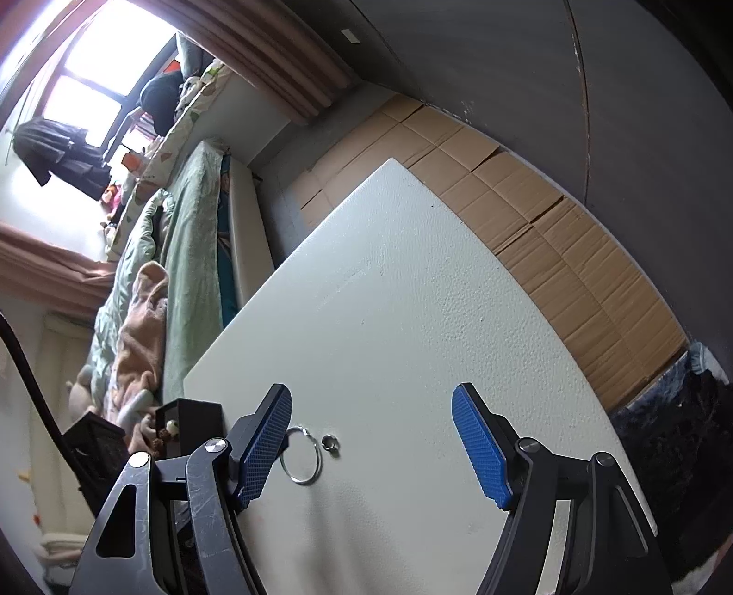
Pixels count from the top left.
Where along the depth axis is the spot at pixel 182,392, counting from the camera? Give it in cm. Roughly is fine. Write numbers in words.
Thirty-eight centimetres.
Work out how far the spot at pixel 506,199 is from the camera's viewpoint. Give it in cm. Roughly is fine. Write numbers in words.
Sixty-three centimetres.
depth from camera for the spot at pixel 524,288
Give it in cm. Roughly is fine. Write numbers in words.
Fifty-five centimetres.
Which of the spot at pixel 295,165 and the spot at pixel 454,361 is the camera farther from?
The spot at pixel 295,165.
